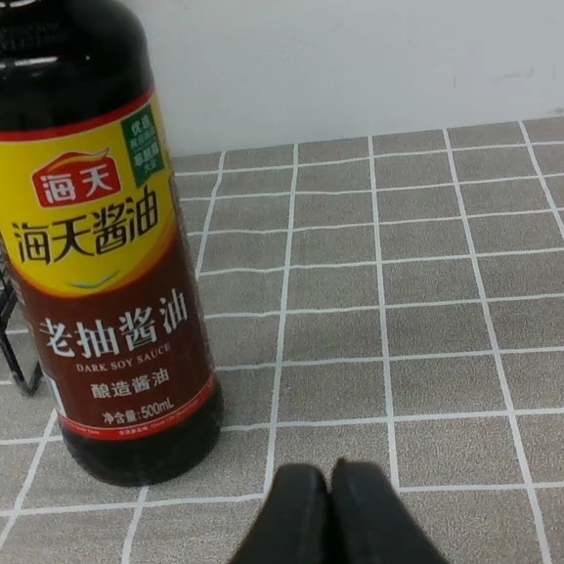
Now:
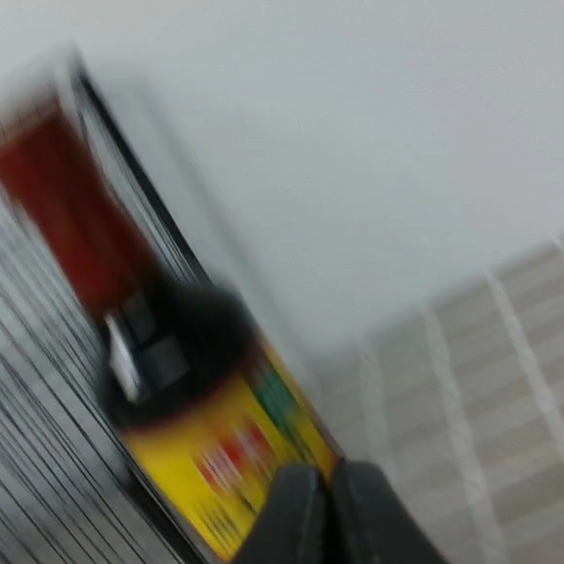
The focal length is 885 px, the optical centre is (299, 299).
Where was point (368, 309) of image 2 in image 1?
[241, 130]
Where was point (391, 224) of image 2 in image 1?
[294, 53]
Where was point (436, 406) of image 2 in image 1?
[274, 239]
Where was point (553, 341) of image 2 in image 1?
[406, 218]
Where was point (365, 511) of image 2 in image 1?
on the gripper
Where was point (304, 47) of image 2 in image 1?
out of view
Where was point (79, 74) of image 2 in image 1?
out of view
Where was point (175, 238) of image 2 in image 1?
out of view
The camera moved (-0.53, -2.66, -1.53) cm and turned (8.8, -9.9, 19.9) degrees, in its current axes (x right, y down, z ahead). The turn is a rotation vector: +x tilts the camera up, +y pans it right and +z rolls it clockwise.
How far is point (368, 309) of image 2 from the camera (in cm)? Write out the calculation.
Same point in image 1: (241, 130)
Lens distortion: small
Corrected for the turn = (241, 130) rotated by (-8.8, 9.9, -19.9) degrees = (361, 269)
Disparity in y = 269 − 309 = -40 px
Pixels from centre = 269 − 299 = -30 px
Depth = (focal length × move down − pixels from centre × move ahead) / disparity = (885 × (-2.66) − (-30) × (-1.53)) / (-40) = (-2354.1 − 45.9) / (-40) = -2400 / (-40) = 60.0 cm
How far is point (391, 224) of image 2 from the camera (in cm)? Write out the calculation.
Same point in image 1: (294, 53)
Lens distortion: small
Corrected for the turn = (294, 53) rotated by (-8.8, 9.9, -19.9) degrees = (384, 181)
Disparity in y = 181 − 224 = -43 px
Pixels from centre = 181 − 299 = -118 px
Depth = (focal length × move down − pixels from centre × move ahead) / disparity = (885 × (-2.66) − (-118) × (-1.53)) / (-43) = (-2354.1 − 180.54) / (-43) = -2534.64 / (-43) = 58.9 cm
